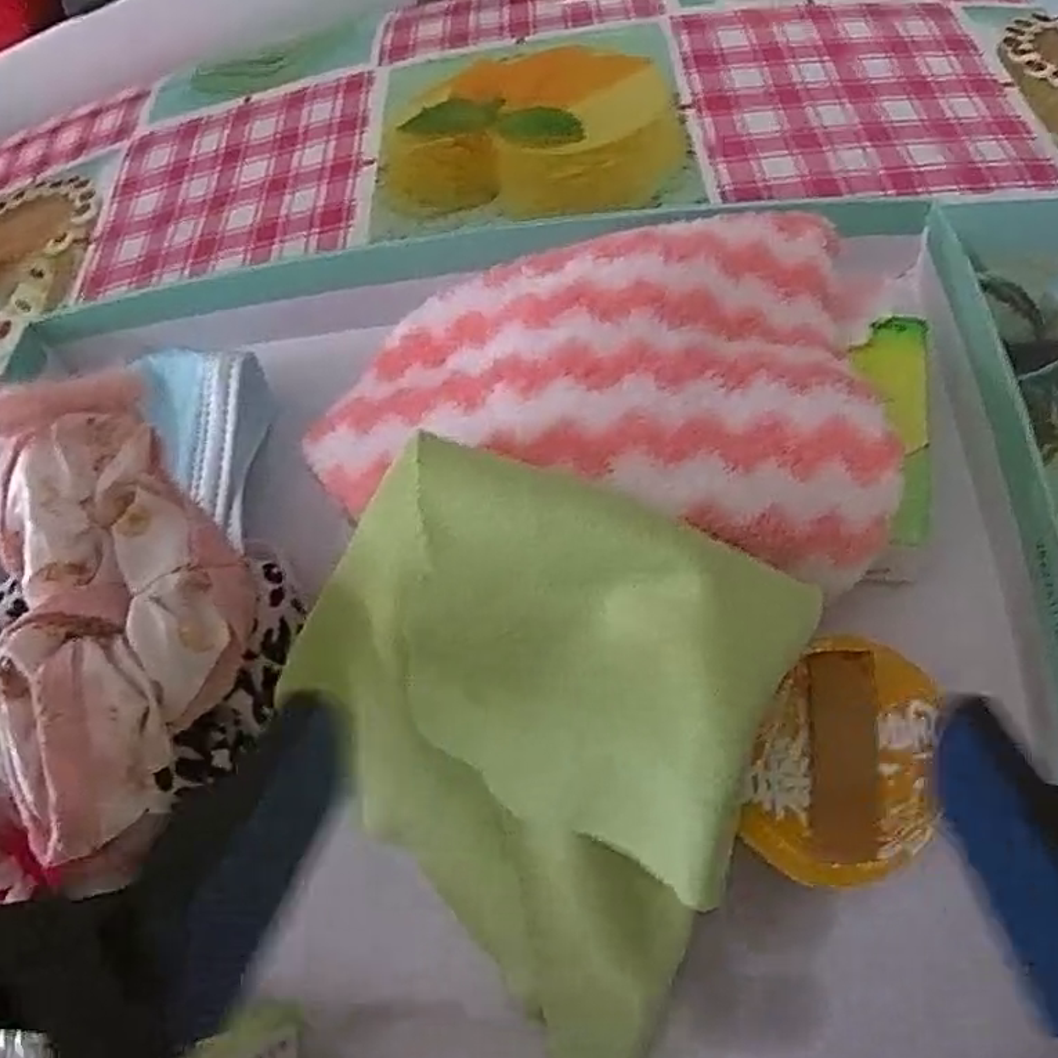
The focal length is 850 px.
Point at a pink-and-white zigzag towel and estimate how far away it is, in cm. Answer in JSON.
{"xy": [629, 378], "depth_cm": 15.7}
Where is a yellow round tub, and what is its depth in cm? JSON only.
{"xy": [844, 772], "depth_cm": 15.3}
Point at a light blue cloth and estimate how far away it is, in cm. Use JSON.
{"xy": [221, 412], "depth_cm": 20.7}
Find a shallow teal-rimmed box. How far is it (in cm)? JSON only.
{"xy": [1010, 447], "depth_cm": 18.1}
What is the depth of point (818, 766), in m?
0.154
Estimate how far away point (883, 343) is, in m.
0.195
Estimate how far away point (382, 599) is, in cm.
15.7
